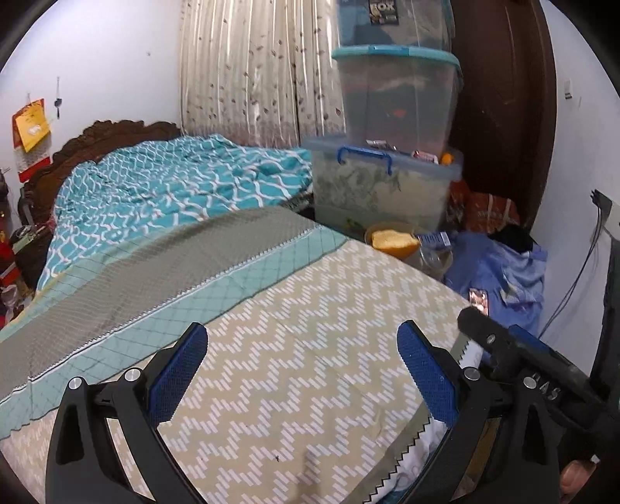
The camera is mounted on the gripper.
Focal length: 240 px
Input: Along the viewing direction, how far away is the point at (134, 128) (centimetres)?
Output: Around 156.2 cm.
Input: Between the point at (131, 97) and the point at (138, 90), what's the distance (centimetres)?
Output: Around 9.7 cm.
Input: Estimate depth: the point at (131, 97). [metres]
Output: Around 1.396 m.
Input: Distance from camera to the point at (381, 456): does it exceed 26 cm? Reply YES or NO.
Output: NO.
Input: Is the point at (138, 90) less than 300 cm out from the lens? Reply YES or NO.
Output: YES.
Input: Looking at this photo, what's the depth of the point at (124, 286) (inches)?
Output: Around 14.6 in.
